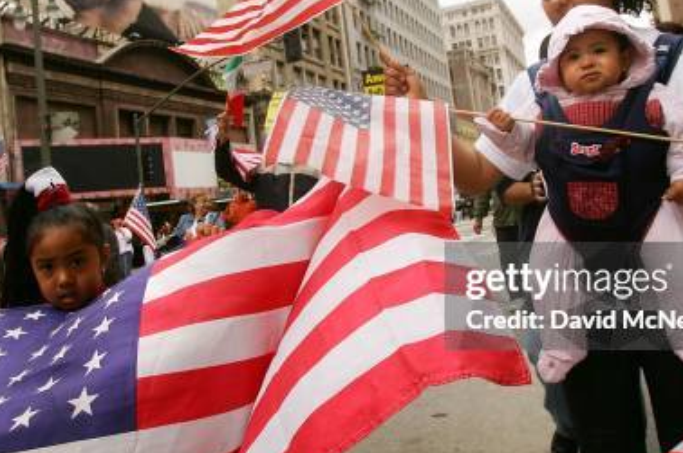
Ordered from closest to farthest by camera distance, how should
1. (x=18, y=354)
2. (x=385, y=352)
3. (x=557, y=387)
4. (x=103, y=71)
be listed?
(x=385, y=352) → (x=18, y=354) → (x=557, y=387) → (x=103, y=71)

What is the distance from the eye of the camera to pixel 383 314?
1859 mm

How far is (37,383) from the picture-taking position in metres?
2.09

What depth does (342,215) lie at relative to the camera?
2184 millimetres

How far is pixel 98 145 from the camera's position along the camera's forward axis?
2776 cm

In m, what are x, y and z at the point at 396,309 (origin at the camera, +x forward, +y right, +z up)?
(1.85, 0.15, -0.22)

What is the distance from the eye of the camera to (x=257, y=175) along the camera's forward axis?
5.31 metres

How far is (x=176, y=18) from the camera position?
34635mm

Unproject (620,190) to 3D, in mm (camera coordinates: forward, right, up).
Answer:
(1773, 741, 97)

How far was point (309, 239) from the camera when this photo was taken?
228 centimetres

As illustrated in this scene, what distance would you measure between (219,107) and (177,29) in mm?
5234

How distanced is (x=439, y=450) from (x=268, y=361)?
1881mm

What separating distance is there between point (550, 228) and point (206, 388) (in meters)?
1.12

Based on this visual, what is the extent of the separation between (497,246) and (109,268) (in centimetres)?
165

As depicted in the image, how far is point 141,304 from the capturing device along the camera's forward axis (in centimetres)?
217

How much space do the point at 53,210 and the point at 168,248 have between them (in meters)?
12.0

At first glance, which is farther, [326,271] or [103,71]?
[103,71]

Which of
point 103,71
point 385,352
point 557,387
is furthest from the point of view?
point 103,71

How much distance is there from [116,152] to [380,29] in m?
40.2

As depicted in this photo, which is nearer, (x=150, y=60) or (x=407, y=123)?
(x=407, y=123)

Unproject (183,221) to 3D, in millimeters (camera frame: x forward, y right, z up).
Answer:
(13793, -3239, 125)

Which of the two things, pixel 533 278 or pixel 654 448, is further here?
pixel 654 448

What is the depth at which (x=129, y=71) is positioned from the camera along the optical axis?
102 feet
